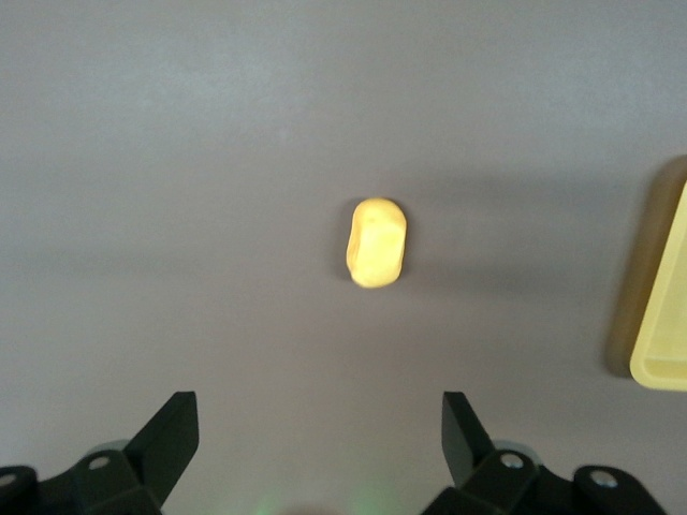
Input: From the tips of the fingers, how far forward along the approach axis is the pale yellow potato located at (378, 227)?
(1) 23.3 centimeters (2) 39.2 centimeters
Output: 1
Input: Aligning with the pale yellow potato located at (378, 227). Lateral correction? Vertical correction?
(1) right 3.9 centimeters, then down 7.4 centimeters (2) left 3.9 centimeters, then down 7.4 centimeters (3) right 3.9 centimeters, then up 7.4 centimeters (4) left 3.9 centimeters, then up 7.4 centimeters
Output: 3
